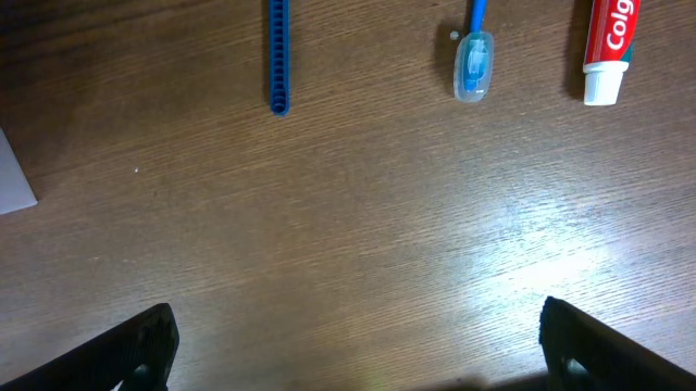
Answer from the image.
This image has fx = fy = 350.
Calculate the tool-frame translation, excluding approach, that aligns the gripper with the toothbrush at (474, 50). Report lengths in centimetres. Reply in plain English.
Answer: The offset is 7.2 cm right and 6.3 cm up.
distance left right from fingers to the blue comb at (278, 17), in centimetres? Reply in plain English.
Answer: 4.0 cm left, approximately.
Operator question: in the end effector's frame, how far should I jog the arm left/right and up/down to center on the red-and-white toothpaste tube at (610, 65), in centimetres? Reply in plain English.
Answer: The sideways and vertical offset from the gripper's axis to the red-and-white toothpaste tube at (610, 65) is 15.3 cm right and 5.5 cm up.
